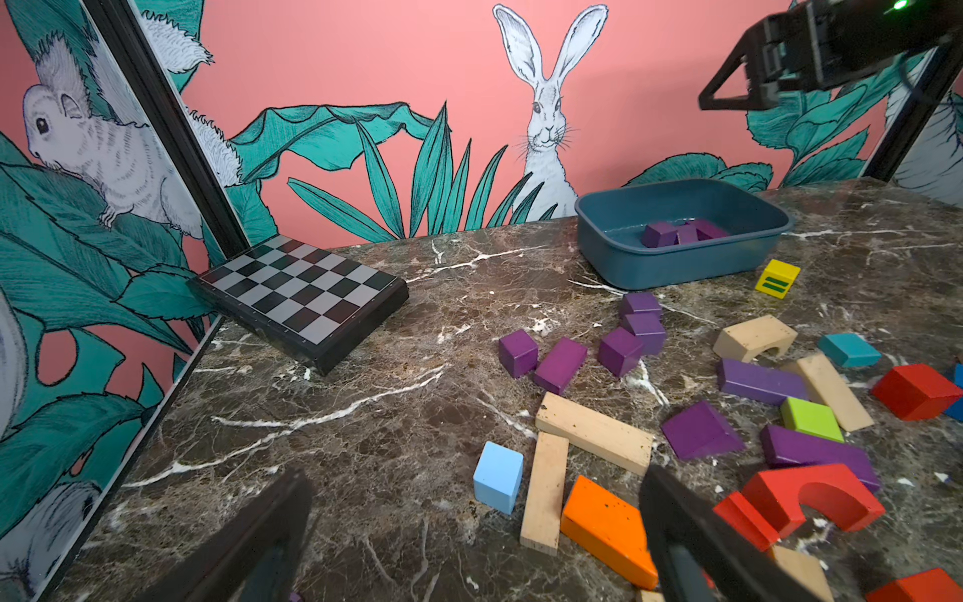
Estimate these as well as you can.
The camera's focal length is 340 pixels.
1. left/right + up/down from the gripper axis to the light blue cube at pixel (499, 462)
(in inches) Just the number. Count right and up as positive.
+0.8, -4.9
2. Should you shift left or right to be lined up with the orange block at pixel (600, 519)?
right
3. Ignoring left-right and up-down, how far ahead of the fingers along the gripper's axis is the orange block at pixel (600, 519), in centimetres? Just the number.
6.8
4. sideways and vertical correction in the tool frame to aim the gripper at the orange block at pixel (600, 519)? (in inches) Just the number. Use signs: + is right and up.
+3.2, -5.1
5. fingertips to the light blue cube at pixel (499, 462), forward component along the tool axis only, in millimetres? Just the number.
103
